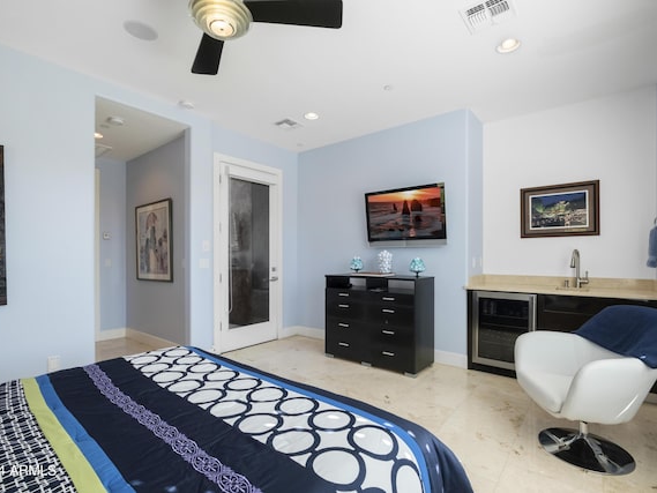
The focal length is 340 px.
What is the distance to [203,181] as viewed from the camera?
4.03 metres

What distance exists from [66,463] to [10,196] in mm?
2540

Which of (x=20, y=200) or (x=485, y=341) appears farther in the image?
(x=485, y=341)

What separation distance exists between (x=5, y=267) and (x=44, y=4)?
1845 mm

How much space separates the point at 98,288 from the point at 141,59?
11.9ft

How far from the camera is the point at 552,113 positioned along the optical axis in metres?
3.54

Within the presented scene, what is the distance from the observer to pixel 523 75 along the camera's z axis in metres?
2.89

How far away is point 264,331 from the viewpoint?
4.79m

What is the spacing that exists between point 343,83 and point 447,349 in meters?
2.97

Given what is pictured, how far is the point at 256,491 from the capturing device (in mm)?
892

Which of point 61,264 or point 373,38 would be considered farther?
point 61,264

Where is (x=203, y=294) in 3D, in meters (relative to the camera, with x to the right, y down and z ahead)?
(-1.45, 0.57, 4.03)

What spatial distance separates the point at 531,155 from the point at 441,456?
357cm

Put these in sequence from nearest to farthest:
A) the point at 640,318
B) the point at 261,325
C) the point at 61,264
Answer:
1. the point at 640,318
2. the point at 61,264
3. the point at 261,325

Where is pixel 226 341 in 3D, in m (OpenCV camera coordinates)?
(-1.27, 1.19, 4.30)

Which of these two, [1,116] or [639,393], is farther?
[1,116]

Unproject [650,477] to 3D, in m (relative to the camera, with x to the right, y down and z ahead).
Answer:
(1.81, 1.29, 1.81)

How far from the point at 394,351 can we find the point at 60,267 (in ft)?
10.2

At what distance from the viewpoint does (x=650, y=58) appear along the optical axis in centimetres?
260

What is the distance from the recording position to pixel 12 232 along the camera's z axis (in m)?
2.67

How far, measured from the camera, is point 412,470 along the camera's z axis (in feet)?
3.45

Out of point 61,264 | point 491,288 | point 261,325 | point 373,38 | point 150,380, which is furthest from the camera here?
point 261,325

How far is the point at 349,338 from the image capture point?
389cm
